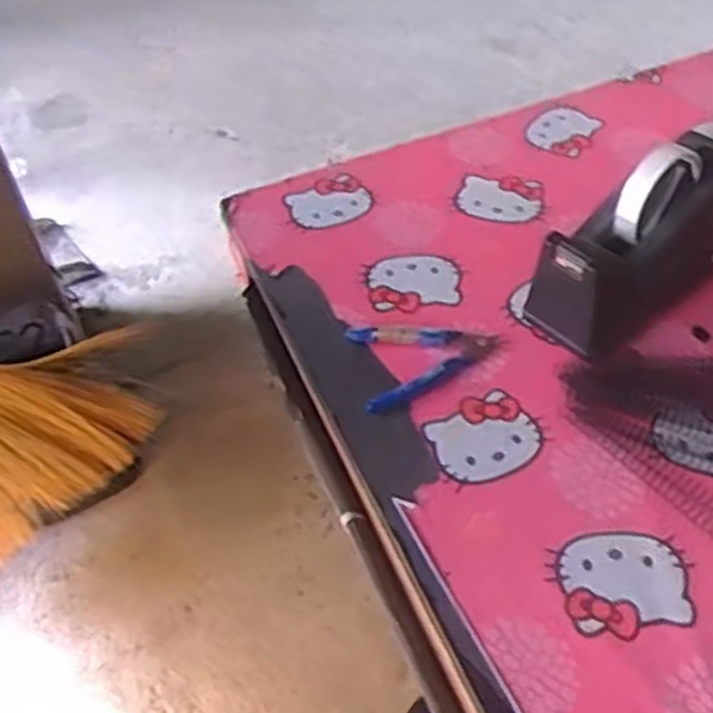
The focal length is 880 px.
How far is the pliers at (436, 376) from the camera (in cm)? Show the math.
Edges: (345, 332), (496, 344)
Real size across the view ≈ 11.6 cm
Size in pixels = √((496 − 345)² + (344 − 332)²) = 151 px
Depth = focal length × real size / size in pixels = 880 × 11.6 / 151 = 67.6 cm
